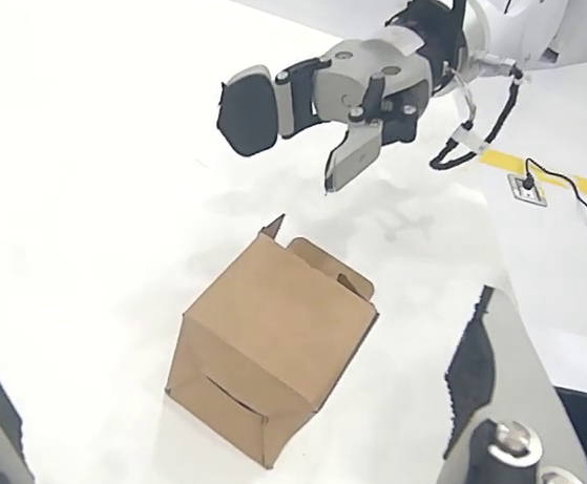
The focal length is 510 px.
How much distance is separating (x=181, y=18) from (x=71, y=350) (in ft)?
1.523

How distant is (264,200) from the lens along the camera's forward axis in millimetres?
442

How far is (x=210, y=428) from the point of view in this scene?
29.1 cm

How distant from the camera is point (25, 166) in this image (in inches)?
14.78

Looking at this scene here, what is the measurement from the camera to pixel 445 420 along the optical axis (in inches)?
14.02

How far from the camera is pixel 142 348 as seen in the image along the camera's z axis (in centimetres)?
31.0

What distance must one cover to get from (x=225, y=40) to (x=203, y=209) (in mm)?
290

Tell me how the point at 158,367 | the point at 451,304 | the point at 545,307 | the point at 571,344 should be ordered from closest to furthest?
the point at 158,367 → the point at 451,304 → the point at 571,344 → the point at 545,307

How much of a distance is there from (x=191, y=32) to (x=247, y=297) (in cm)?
45.1

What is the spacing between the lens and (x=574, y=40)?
41.8 cm

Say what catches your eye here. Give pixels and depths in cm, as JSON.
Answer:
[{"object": "carton", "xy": [268, 358], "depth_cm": 23.5}]

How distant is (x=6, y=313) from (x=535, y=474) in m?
0.302

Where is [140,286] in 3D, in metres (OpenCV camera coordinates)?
(-0.106, 0.030, 0.339)

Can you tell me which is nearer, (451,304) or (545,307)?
(451,304)

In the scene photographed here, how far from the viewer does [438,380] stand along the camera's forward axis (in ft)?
1.239

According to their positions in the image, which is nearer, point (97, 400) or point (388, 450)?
point (97, 400)

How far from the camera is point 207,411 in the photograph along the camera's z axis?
281 millimetres

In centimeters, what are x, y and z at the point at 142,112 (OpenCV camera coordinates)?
(-14.2, -12.2, 46.7)
